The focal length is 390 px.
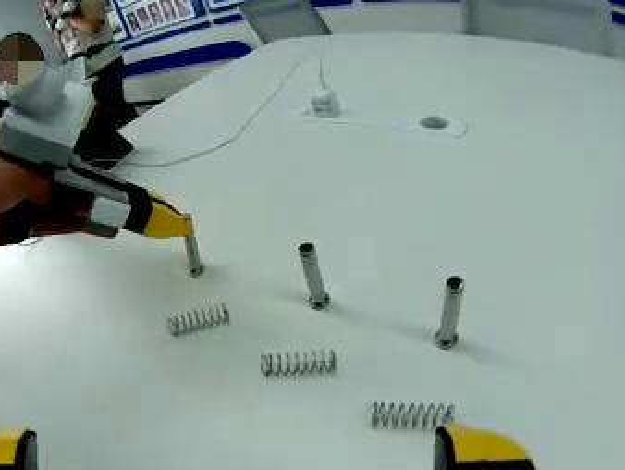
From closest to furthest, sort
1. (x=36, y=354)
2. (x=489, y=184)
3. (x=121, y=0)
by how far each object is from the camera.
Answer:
(x=36, y=354) < (x=489, y=184) < (x=121, y=0)

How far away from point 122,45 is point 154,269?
389.0 cm

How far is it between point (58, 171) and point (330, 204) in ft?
0.86

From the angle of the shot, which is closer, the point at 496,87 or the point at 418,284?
the point at 418,284

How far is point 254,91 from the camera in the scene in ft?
2.51

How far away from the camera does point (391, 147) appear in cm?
47.4

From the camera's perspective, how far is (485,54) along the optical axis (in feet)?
2.40

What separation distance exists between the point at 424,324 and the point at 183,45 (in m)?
3.36

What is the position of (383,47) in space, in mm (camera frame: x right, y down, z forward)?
(192, -457, 872)

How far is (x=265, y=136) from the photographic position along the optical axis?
57.0 centimetres

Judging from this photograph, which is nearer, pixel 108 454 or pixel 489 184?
pixel 108 454

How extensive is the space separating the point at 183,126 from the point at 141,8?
3065 mm

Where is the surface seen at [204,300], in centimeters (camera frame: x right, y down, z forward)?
(-9.3, 5.7, 32.6)

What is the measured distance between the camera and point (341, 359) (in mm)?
259

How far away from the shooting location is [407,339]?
0.861ft

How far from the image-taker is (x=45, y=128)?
0.22 meters

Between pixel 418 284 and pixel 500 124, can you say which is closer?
pixel 418 284

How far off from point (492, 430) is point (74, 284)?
1.404 feet

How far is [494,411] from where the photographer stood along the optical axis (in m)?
0.21

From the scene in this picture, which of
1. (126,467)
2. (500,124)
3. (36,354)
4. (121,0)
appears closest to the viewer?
(126,467)

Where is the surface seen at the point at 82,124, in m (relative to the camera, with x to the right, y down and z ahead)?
(-0.165, -0.084, 0.241)

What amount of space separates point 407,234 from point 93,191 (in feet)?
0.87

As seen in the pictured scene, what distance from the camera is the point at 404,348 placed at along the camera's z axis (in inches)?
10.12
